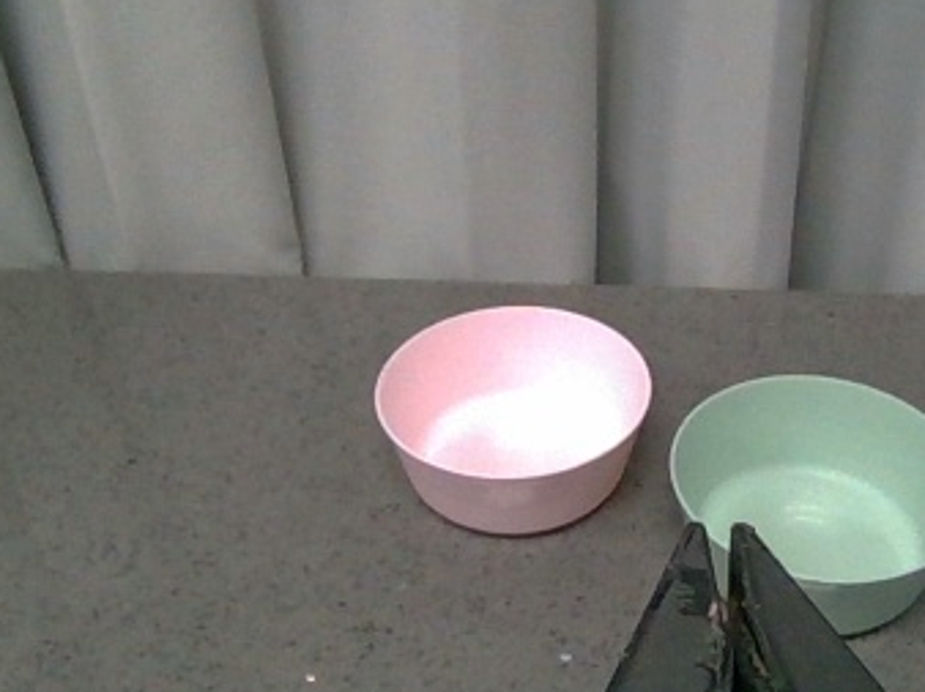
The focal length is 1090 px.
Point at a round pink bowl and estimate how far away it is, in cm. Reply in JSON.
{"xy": [510, 406], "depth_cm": 53.0}
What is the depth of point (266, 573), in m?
0.446
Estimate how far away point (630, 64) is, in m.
0.587
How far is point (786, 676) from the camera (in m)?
0.078
